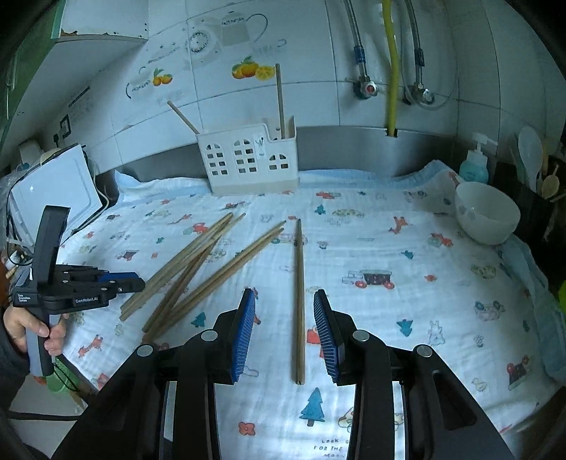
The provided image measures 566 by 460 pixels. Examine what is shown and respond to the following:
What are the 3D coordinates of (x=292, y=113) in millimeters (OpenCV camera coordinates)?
(22, -289, 434)

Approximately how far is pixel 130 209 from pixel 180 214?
0.22 m

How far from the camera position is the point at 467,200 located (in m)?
0.25

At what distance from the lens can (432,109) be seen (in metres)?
0.35

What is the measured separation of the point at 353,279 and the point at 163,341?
0.694 feet

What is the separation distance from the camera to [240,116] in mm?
448

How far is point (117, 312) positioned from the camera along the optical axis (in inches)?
8.40

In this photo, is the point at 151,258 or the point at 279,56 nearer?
the point at 151,258

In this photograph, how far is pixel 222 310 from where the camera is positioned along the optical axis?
213 mm

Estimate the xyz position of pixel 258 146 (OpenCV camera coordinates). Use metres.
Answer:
(-0.043, -0.173, 0.372)

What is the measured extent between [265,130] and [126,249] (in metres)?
0.34

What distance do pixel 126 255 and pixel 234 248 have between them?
212 millimetres

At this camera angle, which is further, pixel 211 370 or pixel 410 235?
pixel 410 235

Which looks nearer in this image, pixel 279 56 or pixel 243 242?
pixel 243 242

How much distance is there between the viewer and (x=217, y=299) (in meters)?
0.22

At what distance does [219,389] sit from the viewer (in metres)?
0.14

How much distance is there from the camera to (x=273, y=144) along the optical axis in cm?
37.0
